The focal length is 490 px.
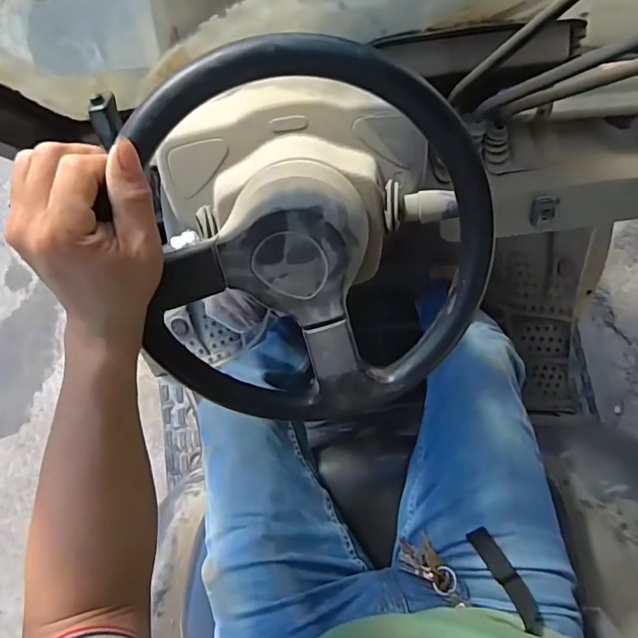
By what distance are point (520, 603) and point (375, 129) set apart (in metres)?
0.52

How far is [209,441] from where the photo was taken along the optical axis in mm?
592

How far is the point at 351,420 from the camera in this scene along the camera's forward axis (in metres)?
1.06

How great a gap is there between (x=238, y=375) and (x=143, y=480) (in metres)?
0.29

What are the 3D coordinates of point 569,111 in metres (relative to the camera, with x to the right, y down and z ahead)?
(0.343, -0.284, 0.669)

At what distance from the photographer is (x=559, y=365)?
1.04m

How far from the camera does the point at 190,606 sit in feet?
2.16

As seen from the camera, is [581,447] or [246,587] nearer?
[246,587]

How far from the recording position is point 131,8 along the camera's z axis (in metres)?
0.69

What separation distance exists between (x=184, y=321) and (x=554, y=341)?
0.79m

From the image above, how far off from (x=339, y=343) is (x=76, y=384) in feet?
0.64

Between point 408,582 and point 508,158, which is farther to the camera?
point 508,158

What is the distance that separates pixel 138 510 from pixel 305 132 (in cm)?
39.5

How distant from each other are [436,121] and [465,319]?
150 mm

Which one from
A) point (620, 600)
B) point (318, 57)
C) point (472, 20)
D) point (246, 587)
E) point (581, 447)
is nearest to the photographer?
point (318, 57)

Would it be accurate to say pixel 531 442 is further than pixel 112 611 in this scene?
Yes

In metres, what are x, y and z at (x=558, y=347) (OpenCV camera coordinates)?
(0.511, 0.061, 1.044)

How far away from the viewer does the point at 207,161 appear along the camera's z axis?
1.736ft

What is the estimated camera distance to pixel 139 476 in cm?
37.5

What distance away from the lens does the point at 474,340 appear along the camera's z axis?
60.9 cm

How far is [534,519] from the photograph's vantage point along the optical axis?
0.55m

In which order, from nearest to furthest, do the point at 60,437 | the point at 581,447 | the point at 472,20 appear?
the point at 60,437 < the point at 472,20 < the point at 581,447

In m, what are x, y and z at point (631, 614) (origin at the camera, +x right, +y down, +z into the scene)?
(0.423, 0.401, 0.664)
